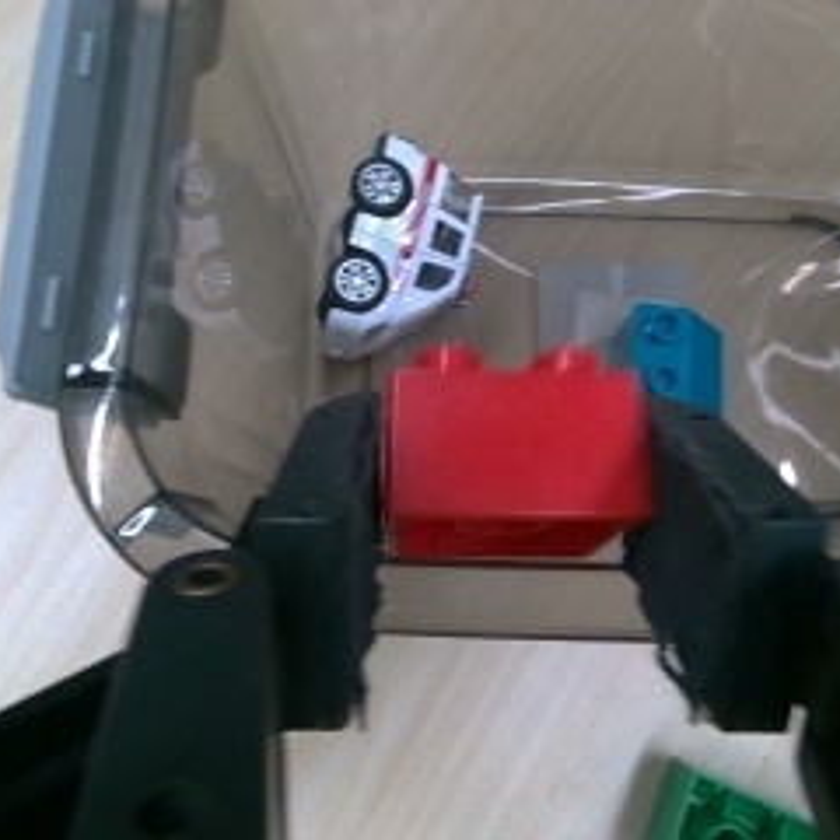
Width-wise, the small white toy car @ column 407, row 232 comes in at 3.8cm.
Along its longest axis, the small white toy car @ column 407, row 232 measures 5.6cm.
The range from the camera to the small white toy car @ column 407, row 232 is 21.2cm.
